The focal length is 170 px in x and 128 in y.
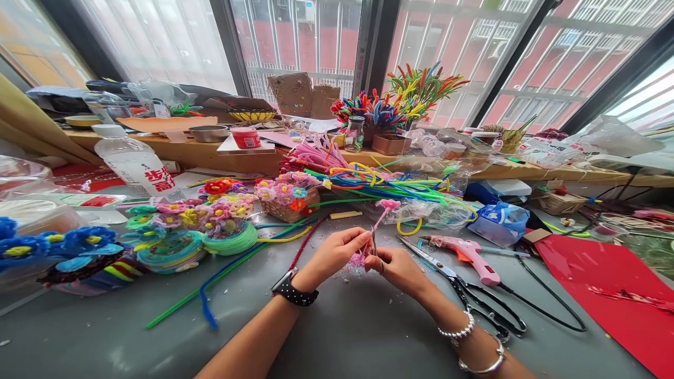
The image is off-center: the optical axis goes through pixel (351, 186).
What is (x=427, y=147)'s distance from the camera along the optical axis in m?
0.517

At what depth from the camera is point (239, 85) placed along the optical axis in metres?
0.880

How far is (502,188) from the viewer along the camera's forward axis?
1.767ft

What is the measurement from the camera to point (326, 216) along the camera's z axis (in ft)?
1.348

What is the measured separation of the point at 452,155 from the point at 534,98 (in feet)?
3.517

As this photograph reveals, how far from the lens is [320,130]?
74.8 cm

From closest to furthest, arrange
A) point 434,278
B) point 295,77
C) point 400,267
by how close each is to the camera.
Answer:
point 400,267, point 434,278, point 295,77

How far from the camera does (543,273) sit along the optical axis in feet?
1.071

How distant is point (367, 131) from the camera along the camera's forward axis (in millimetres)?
570

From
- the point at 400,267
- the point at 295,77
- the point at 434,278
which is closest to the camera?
the point at 400,267

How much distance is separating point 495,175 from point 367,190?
488 mm

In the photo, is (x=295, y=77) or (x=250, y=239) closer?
(x=250, y=239)

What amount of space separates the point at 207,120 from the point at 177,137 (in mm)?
119

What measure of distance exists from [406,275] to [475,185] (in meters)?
0.547

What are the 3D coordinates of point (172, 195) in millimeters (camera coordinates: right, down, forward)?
(-406, 26, 378)

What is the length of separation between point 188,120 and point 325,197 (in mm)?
512

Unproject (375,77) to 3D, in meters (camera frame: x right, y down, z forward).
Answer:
(0.122, -0.744, 0.853)

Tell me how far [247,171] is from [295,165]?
299 millimetres

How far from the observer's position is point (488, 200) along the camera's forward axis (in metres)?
0.553

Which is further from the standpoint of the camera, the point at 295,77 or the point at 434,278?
the point at 295,77

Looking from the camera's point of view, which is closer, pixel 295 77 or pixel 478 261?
pixel 478 261

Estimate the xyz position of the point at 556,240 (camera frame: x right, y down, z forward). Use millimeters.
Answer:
(488, 169, 397)

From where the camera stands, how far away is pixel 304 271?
202mm
